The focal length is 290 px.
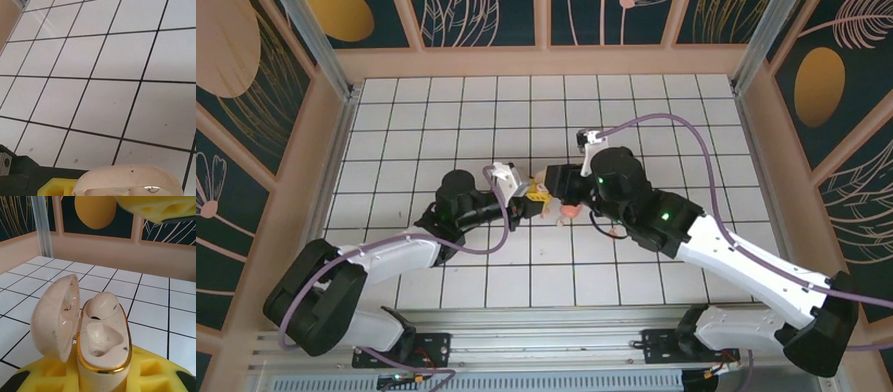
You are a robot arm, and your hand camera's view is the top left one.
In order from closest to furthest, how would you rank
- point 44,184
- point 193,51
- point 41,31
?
point 44,184
point 193,51
point 41,31

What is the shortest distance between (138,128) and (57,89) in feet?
0.622

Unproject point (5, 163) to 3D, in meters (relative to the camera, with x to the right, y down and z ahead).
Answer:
(-0.062, 0.044, 0.187)

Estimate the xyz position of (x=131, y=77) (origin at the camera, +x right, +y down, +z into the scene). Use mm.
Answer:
(52, -33, 480)

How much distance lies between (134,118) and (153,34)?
0.515 ft

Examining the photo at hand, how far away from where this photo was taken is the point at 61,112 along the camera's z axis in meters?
0.511

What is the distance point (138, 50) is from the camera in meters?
0.503

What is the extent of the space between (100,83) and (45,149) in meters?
0.147

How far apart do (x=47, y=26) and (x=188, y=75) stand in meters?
0.370

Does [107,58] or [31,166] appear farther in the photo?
[107,58]

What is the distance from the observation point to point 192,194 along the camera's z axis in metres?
0.349

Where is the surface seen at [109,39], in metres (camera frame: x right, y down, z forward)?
(0.020, -0.109, 0.550)

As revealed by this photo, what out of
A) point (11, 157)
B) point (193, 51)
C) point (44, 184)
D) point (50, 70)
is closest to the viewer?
point (44, 184)

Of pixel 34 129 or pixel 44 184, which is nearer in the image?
pixel 44 184

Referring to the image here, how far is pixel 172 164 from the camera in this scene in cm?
37.7

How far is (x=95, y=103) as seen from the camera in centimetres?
48.7

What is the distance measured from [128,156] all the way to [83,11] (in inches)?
14.06

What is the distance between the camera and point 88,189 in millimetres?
140

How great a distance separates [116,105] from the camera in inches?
18.29

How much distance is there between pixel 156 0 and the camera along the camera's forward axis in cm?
54.5

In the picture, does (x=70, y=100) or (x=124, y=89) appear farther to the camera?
(x=70, y=100)

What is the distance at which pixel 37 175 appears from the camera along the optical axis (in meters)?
0.167
